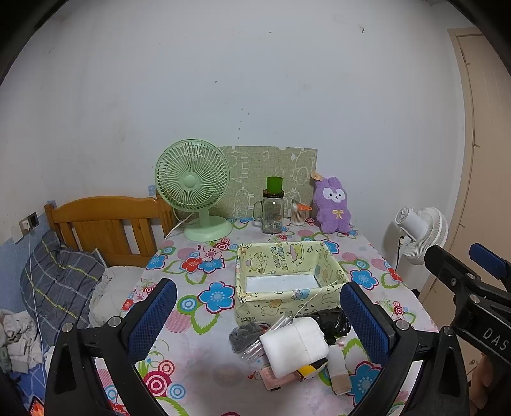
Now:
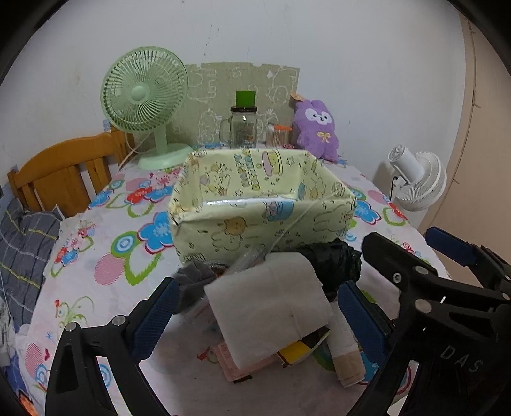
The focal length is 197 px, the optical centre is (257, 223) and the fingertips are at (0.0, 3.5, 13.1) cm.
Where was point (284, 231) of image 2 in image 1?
[304, 304]
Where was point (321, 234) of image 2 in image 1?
[326, 305]
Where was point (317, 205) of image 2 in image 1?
[323, 290]
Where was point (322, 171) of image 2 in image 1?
[330, 260]
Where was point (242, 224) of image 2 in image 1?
[280, 302]
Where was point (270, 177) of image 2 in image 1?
[295, 261]
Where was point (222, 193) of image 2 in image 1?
[260, 271]
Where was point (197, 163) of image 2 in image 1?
[244, 252]
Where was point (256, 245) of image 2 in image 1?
[287, 312]
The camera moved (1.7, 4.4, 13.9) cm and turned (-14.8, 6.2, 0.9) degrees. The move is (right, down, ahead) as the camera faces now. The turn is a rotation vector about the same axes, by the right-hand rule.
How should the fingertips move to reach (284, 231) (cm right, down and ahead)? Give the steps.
In image 1: (304, 304)
Lens distortion: too large to triangulate
Depth by eye ≈ 20.2 cm
Right of the camera = (x - centre x) * depth / focal length = (284 - 257) * 20.2 / 197 = 2.8 cm
Down from the camera = (y - centre y) * depth / focal length = (231 - 223) * 20.2 / 197 = 0.8 cm
From the fingertips = (right, down, depth) - fingertips = (2.8, 0.8, 20.2) - (0.0, 3.5, 13.1) = (2.8, -2.7, 7.1) cm
Between the fingers? no
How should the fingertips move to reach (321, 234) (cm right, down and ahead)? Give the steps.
In image 1: (326, 305)
Lens distortion: too large to triangulate
Depth by eye ≈ 21.2 cm
Right of the camera ≈ 7.1 cm
Down from the camera ≈ 1.2 cm
From the fingertips = (right, down, depth) - fingertips = (7.1, 1.2, 21.2) - (0.0, 3.5, 13.1) = (7.1, -2.3, 8.1) cm
Between the fingers? no
